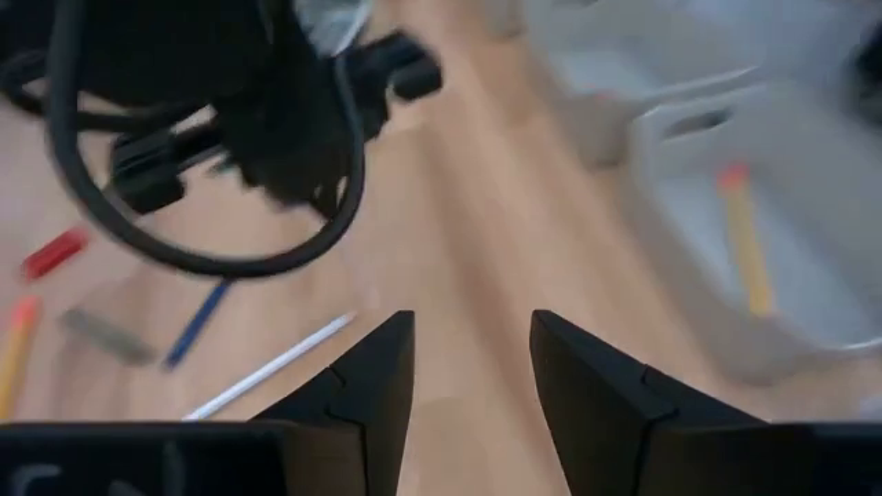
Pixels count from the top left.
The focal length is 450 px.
> If a flashlight at the yellow stick at pixel [733, 178] were aimed straight at the white pencil at pixel [228, 397], which way across the photo would its beam point, left or right?
left
> If the orange pencil at pixel [25, 312] were moved to the other side of the yellow stick at pixel [733, 178], which way would it travel in the picture, left or right?
right
> Suppose the robot spins its wrist half a turn around the camera's viewing axis. Would the orange pencil at pixel [25, 312] then appear left or right of the white pencil at pixel [228, 397]?
right
> Which of the orange pencil at pixel [25, 312] or the yellow stick at pixel [733, 178] leaves more empty space between itself and the bottom of the image?
the yellow stick
